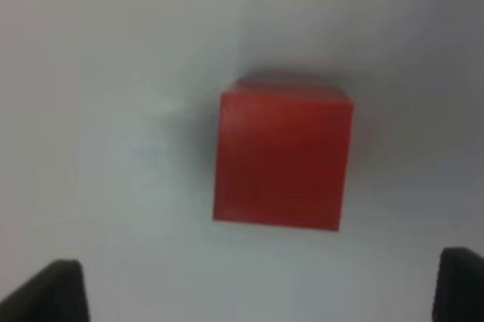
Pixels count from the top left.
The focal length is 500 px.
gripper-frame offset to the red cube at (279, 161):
0.9cm to the right, then 1.4cm up, then 4.2cm forward
